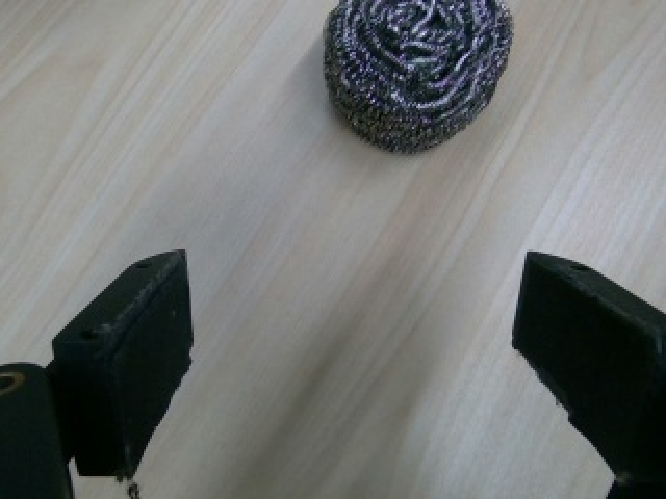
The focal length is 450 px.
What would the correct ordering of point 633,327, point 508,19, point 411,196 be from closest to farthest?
point 633,327
point 508,19
point 411,196

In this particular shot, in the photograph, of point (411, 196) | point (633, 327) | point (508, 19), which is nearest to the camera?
point (633, 327)

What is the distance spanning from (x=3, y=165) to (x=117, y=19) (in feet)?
0.245

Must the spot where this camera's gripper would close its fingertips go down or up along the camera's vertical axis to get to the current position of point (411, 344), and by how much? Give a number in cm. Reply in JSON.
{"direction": "down", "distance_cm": 2.5}

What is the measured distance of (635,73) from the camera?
17.8 cm

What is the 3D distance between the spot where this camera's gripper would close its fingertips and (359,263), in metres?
0.050

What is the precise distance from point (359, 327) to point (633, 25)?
161 mm

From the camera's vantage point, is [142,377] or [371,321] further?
[371,321]

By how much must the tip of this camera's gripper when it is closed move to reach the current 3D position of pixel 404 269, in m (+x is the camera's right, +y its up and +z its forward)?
(0.021, 0.000, 0.049)

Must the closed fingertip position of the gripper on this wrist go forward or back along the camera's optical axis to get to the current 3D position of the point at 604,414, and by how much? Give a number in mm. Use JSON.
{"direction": "back", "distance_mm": 38}

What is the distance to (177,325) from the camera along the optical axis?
0.088m

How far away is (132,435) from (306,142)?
4.96 inches

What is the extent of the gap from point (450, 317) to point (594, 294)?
0.083m

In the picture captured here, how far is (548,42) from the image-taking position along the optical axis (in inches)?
7.12

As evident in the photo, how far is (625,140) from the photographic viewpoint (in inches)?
6.80

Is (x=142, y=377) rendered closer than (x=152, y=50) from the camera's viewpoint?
Yes

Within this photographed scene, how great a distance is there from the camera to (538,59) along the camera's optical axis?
0.179 m

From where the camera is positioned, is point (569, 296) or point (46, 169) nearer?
point (569, 296)

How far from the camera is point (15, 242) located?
164 millimetres

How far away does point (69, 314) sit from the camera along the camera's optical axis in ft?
0.522

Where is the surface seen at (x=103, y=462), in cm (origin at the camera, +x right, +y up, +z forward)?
(-3.6, -3.3, 6.8)

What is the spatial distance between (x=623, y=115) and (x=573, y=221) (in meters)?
0.048

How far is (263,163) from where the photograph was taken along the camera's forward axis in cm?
17.0

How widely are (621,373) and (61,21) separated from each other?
22.4 centimetres

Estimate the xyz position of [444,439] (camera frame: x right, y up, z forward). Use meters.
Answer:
(0.037, -0.064, 0.153)

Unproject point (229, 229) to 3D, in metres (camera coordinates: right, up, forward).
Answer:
(-0.038, 0.007, 0.165)

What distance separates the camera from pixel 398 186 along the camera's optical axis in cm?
16.9
